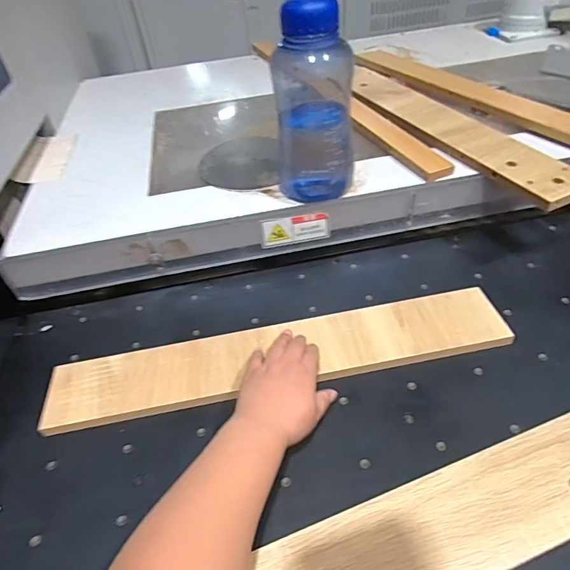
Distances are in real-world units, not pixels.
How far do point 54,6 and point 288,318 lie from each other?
954 mm

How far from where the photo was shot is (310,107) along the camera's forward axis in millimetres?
531

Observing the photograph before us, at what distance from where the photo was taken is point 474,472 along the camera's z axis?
0.404 meters

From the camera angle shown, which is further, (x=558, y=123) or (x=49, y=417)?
(x=558, y=123)

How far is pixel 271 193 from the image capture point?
0.625 meters

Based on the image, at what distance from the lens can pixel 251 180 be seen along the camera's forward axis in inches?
25.65

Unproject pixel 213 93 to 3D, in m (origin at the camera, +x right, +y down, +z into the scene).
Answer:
(-0.154, -0.411, 0.925)

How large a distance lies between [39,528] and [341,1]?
246.0cm

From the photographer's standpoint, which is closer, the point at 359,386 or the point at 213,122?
the point at 359,386

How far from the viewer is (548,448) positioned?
0.418 metres

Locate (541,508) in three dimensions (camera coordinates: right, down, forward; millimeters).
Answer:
(228, 198, 382)

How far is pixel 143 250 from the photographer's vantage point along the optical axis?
59.1 centimetres

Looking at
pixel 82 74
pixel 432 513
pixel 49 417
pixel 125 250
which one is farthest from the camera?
pixel 82 74

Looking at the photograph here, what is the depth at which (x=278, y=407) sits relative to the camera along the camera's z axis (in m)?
0.399

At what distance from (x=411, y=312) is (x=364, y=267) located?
12.3 cm

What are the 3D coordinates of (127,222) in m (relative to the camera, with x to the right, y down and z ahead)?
(-0.219, -0.086, 0.599)

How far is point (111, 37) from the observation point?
1.709 m

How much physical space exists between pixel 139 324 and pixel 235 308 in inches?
5.38

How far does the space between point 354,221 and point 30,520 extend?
518 millimetres

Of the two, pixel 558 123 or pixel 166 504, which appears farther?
pixel 558 123

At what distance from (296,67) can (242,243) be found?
235 millimetres

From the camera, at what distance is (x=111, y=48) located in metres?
1.720

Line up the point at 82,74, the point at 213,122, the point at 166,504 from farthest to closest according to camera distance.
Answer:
the point at 82,74 → the point at 213,122 → the point at 166,504
